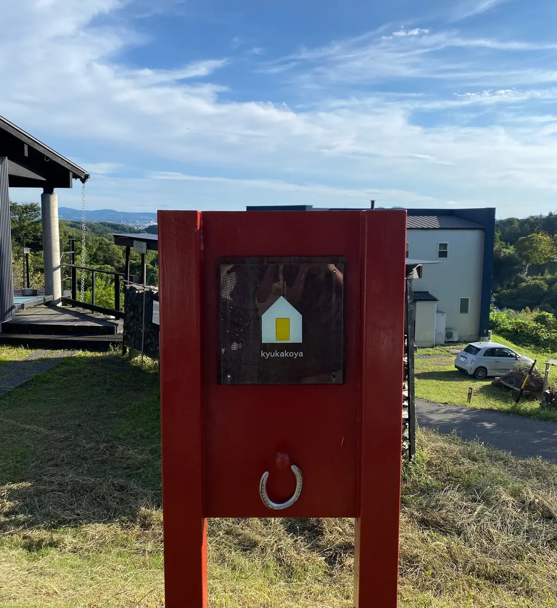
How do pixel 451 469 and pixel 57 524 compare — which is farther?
pixel 451 469

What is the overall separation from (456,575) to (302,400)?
281cm

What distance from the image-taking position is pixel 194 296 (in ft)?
5.38

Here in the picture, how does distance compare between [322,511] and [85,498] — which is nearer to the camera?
[322,511]

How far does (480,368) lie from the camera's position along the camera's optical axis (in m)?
17.5

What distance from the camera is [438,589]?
11.5ft

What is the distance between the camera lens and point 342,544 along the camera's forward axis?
4.08 m

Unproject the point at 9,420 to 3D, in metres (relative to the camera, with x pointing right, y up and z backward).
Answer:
(-3.48, -1.51, -6.48)

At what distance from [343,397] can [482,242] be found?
27086 millimetres

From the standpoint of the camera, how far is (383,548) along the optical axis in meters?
1.73

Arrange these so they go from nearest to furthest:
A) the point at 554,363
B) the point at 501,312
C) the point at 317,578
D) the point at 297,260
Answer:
the point at 297,260 < the point at 317,578 < the point at 554,363 < the point at 501,312

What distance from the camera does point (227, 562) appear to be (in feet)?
12.2

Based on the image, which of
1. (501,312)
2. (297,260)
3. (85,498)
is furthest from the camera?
(501,312)

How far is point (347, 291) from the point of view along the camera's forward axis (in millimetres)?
1700

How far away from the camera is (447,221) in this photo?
88.8 ft

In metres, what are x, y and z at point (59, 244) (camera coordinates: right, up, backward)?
(-5.76, 1.55, -13.16)

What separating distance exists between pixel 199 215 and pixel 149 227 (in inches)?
1596

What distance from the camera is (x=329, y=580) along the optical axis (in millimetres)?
3551

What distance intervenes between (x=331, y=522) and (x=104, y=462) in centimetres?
253

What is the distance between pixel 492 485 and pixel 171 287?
468 cm

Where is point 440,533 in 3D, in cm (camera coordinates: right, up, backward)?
(139, -197, -430)

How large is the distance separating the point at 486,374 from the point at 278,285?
17.8m

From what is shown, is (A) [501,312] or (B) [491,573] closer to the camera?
(B) [491,573]
